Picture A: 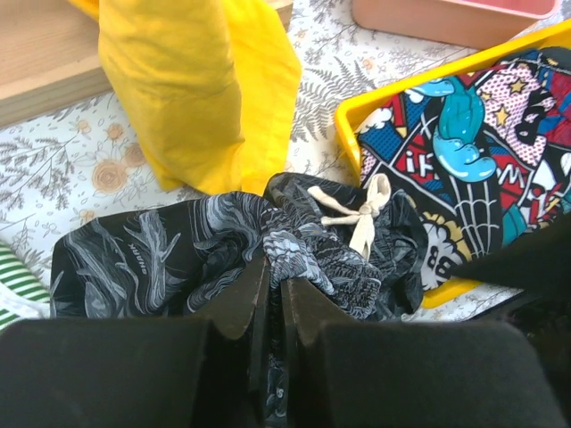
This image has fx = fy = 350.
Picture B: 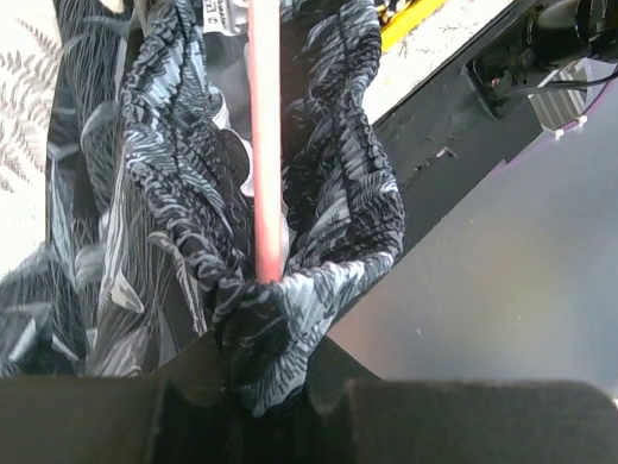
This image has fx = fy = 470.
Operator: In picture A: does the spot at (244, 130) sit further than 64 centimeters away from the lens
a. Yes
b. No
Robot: b
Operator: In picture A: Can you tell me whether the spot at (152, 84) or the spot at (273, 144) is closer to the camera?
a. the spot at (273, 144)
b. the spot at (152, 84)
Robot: b
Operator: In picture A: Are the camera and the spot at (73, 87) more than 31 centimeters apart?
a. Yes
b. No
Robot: a
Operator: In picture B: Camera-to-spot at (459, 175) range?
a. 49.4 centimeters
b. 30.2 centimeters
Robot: a
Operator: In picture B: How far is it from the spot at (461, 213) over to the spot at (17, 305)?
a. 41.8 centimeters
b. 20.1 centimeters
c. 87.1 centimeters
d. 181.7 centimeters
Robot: a
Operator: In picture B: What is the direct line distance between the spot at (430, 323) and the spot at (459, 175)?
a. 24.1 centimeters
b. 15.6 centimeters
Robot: b
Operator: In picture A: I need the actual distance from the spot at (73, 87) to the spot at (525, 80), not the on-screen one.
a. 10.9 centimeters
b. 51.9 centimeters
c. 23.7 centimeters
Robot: b
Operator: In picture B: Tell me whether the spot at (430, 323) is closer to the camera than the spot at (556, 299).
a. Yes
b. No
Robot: a
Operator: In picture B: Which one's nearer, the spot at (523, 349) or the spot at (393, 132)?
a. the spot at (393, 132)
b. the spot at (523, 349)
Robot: a
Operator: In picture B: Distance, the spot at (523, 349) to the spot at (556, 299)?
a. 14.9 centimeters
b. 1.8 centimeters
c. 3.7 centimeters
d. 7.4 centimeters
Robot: d
